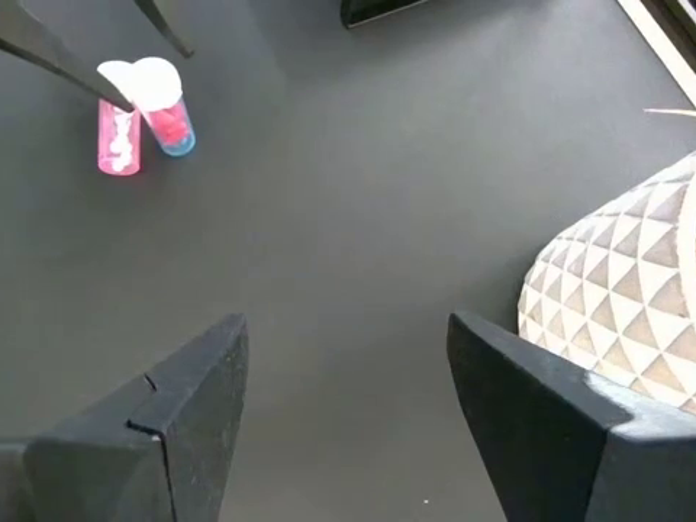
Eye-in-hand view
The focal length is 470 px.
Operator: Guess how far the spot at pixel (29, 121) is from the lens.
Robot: The spot at pixel (29, 121) sits about 0.276 m away.
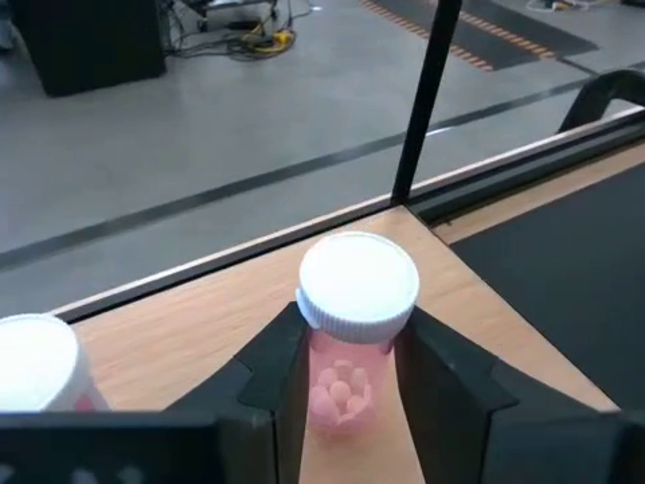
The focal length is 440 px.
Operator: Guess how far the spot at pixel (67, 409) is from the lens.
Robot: The spot at pixel (67, 409) sits about 0.080 m away.
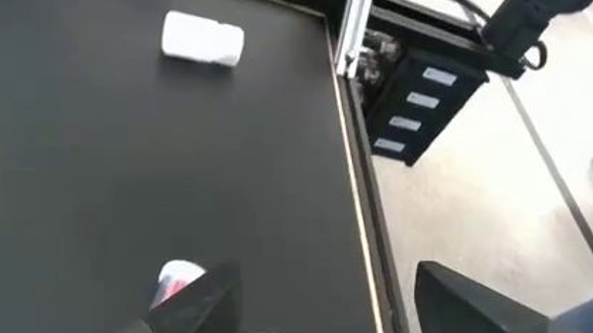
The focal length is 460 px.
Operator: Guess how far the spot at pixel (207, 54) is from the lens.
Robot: The spot at pixel (207, 54) sits about 0.387 m away.
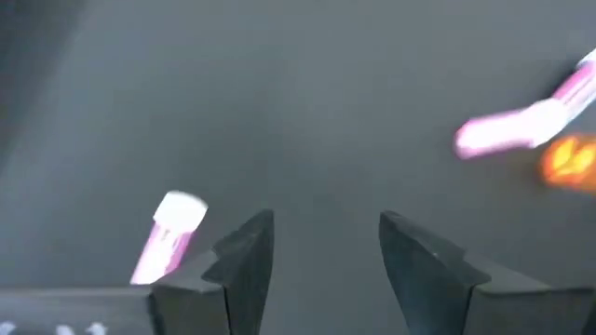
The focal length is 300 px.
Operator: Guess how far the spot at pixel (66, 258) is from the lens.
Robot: The spot at pixel (66, 258) sits about 0.193 m away.
